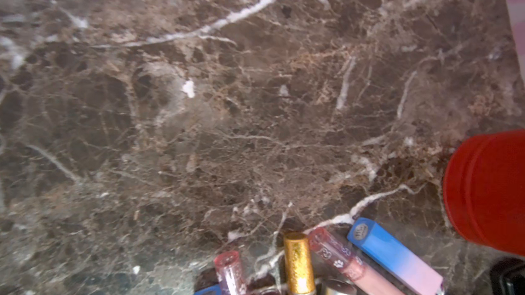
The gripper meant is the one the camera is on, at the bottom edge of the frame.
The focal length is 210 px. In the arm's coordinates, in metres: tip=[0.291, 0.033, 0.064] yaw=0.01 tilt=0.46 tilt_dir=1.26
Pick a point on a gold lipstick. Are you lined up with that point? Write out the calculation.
Gold lipstick: at (297, 258)
Spot straight below the gripper: (241, 244)
Gap right in the picture ≈ 0.037 m
Gap up in the picture ≈ -0.005 m
Picture right, in the arm's axes = (cos(yaw), sin(yaw)) = (cos(0.01), sin(0.01)) = (1.000, 0.010)
Picture up, in the arm's axes = (-sin(yaw), cos(yaw)) = (-0.010, 1.000)
Move = gap right × picture right + gap up × picture up = 0.037 × (1.000, 0.010) + (-0.005) × (-0.010, 1.000) = (0.037, -0.005) m
Goal = tip + move = (0.291, 0.033) + (0.037, -0.005) = (0.328, 0.028) m
Length of the move = √(0.037² + (-0.005)²) = 0.037 m
Lined up (within 0.02 m)? 0.037 ≥ 0.02, so no
